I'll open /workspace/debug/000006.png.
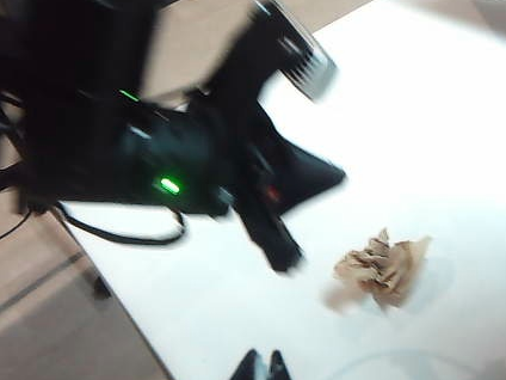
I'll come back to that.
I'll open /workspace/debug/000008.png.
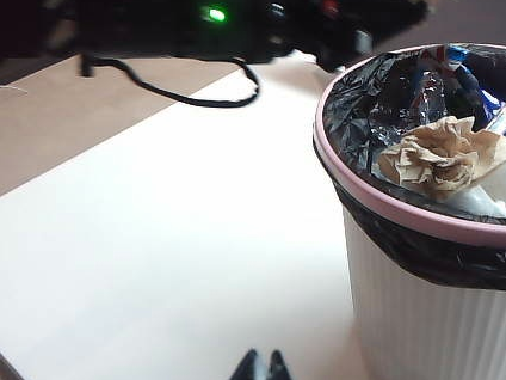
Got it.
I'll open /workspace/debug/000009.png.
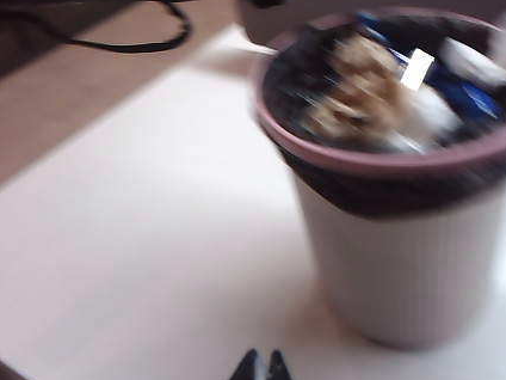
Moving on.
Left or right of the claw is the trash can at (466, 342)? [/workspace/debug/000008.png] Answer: right
